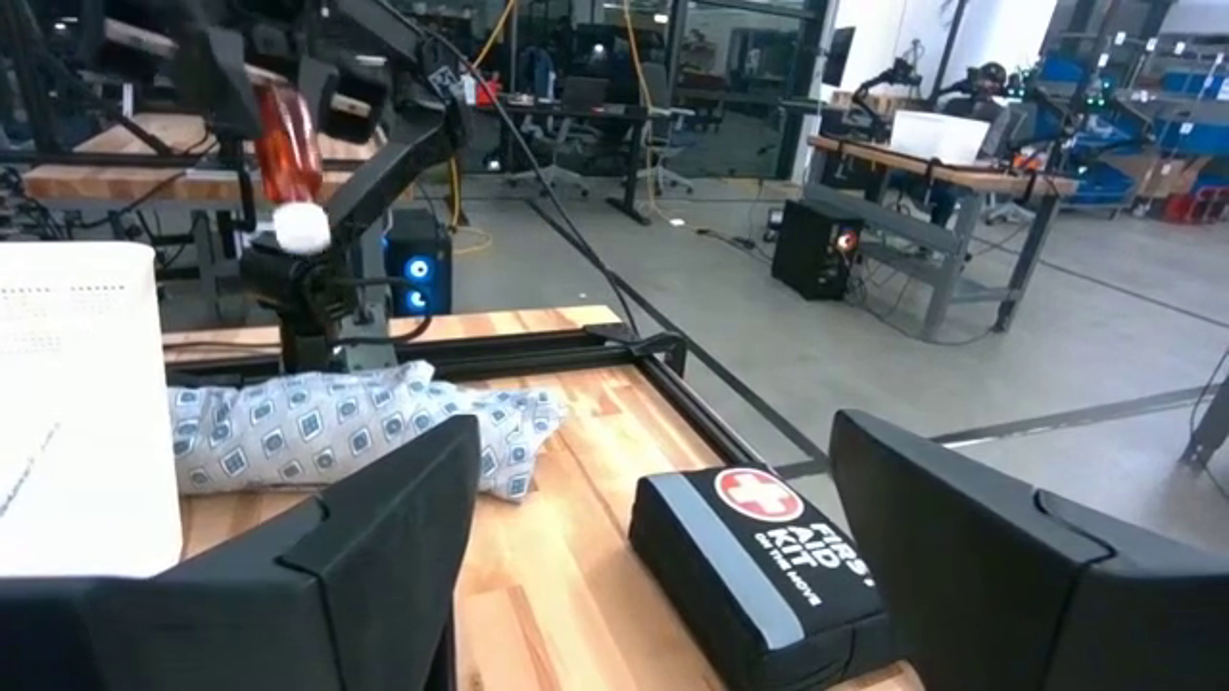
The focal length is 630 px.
### What length does the red bottle @ x=289, y=146 have? (Unit: cm) Digits only.
11.3

### Need depth of the red bottle @ x=289, y=146 from the camera. (Unit: cm) Digits only.
38.5

### closer one? the white cap @ x=300, y=219 / the grey patterned cloth @ x=283, y=434
white cap

### The grey patterned cloth @ x=283, y=434 is how far from the white cap @ x=300, y=219? (Unit: cm) Digits only.
18.8

